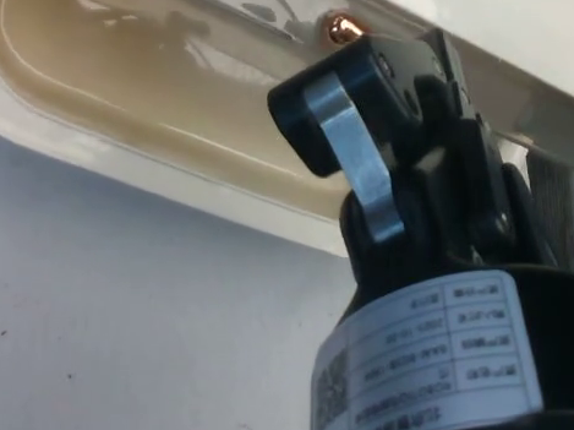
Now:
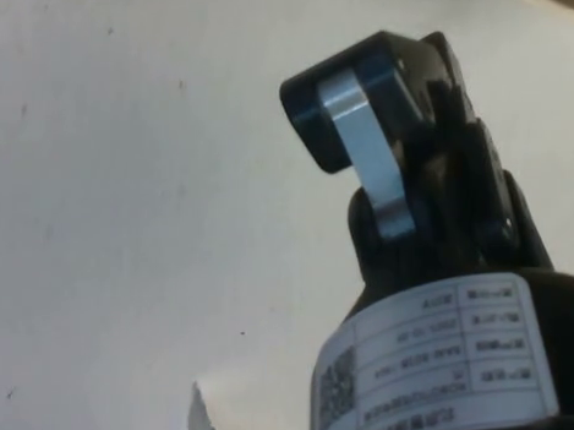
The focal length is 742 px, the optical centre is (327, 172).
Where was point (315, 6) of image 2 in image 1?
[190, 287]
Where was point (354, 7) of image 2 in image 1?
[226, 285]
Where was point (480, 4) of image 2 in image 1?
[338, 270]
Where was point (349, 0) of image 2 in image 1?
[221, 279]
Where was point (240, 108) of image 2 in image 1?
[129, 390]
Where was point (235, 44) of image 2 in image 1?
[120, 330]
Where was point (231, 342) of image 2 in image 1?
out of view
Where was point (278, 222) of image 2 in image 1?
out of view
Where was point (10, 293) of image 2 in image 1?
out of view
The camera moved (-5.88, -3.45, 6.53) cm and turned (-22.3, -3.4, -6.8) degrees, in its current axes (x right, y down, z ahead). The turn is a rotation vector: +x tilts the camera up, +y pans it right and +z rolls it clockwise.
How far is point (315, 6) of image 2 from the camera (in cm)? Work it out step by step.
Match in image 1: (190, 287)
Lens distortion: small
Corrected for the turn = (190, 287) rotated by (22.3, 3.4, 6.8) degrees = (238, -20)
Disparity in x = 238 − 315 = -77 px
Pixels from centre = 238 − 327 = -89 px
Depth = (focal length × move right − pixels from centre × move ahead) / disparity = (742 × (-5.88) − (-89) × 6.53) / (-77) = (-4362.96 − (-581.17)) / (-77) = -3781.79 / (-77) = 49.1 cm
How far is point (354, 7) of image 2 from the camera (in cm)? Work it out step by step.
Match in image 1: (226, 285)
Lens distortion: small
Corrected for the turn = (226, 285) rotated by (22.3, 3.4, 6.8) degrees = (274, -18)
Disparity in x = 274 − 354 = -80 px
Pixels from centre = 274 − 327 = -53 px
Depth = (focal length × move right − pixels from centre × move ahead) / disparity = (742 × (-5.88) − (-53) × 6.53) / (-80) = (-4362.96 − (-346.09)) / (-80) = -4016.87 / (-80) = 50.2 cm
